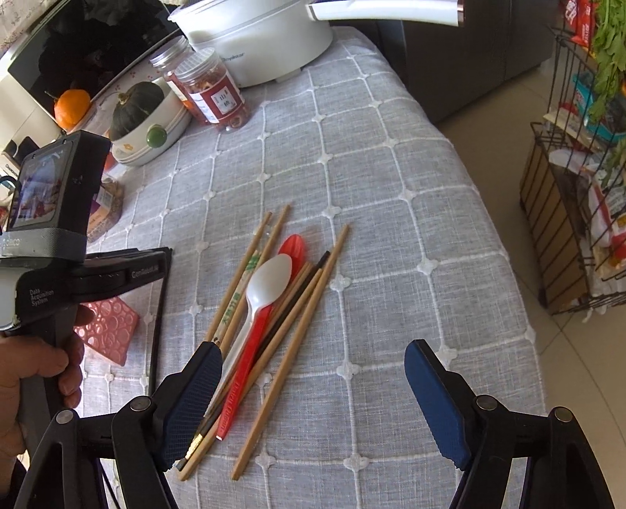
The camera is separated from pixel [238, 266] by 0.278 meters.
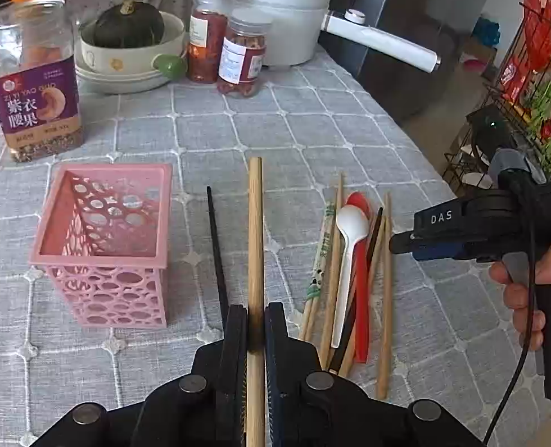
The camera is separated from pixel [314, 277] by 0.298 meters.
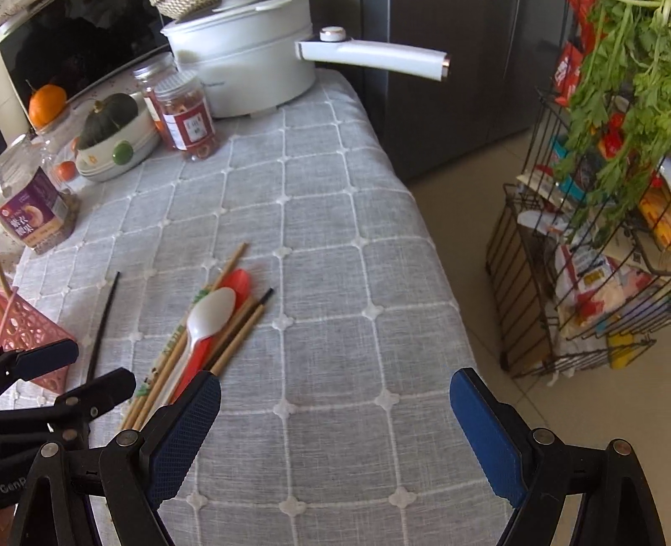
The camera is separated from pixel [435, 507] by 0.161 meters.
